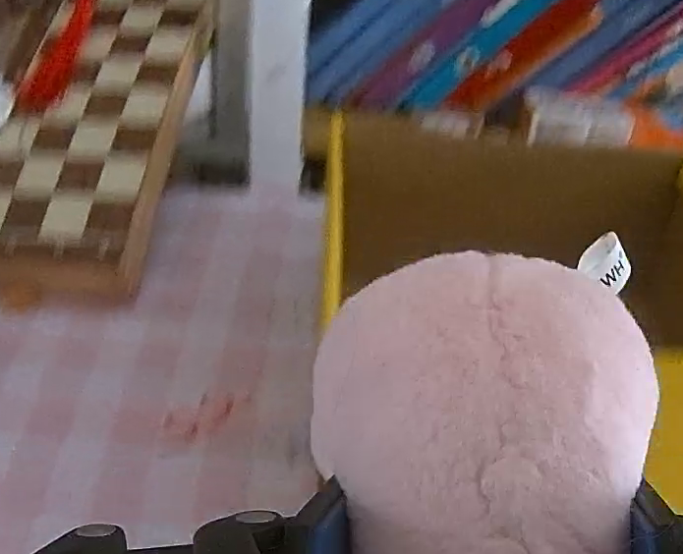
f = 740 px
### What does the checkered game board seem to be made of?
Wood

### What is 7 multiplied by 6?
7 multiplied by 6 is 42.

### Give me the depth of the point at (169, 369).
The point at (169, 369) sits about 41.6 cm away.

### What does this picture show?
A gripper holds a pink plush toy in front of a yellow open box, with a checkered board and a row of books nearby.

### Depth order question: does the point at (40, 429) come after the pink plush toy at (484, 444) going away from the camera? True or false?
true

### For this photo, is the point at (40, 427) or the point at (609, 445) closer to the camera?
The point at (609, 445) is nearer the lens.

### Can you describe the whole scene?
A soft pink object with a white tag is held between dark gripper fingers near an open yellow box. A brown and cream checkered board with something red on it sits at the upper left on a pink and white checked surface. Colourful books lean in a row in the background.

